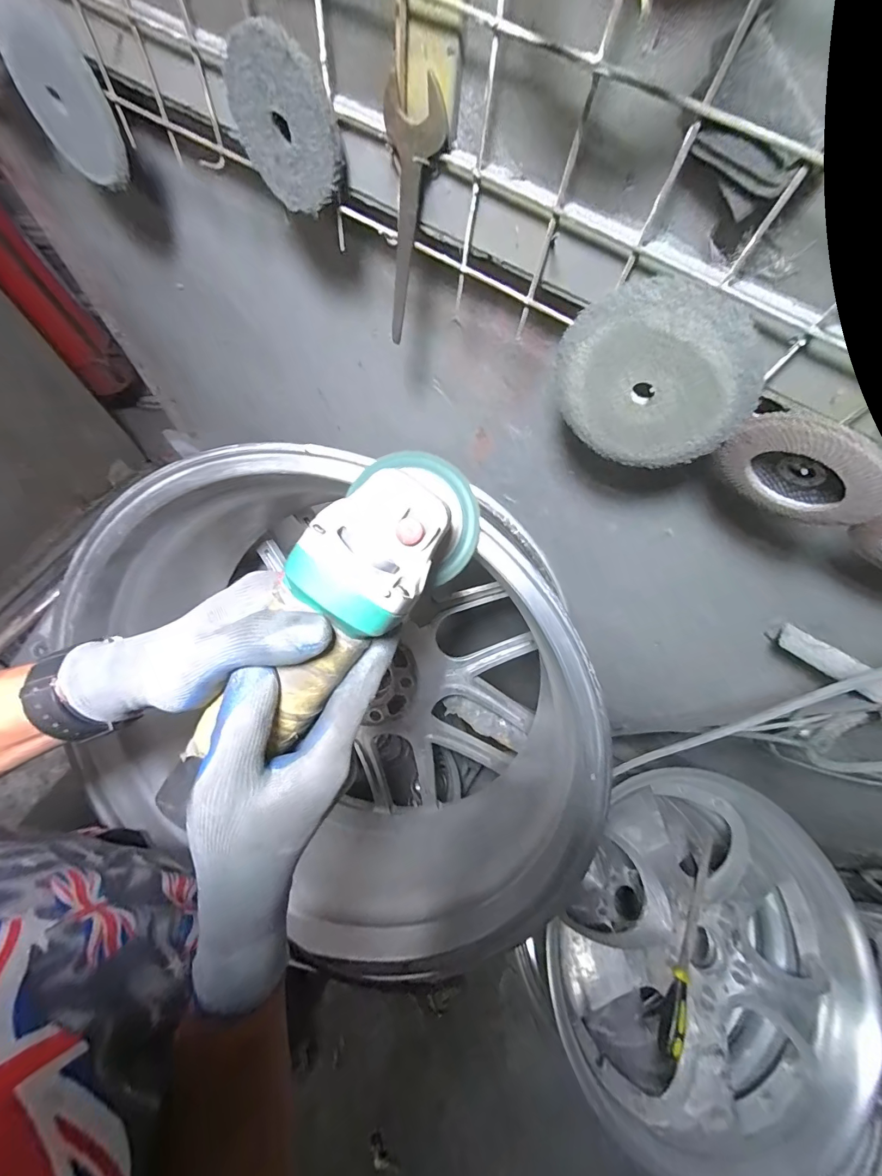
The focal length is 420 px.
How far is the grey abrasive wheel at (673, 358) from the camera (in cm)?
28.9
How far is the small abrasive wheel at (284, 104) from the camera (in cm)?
28.0
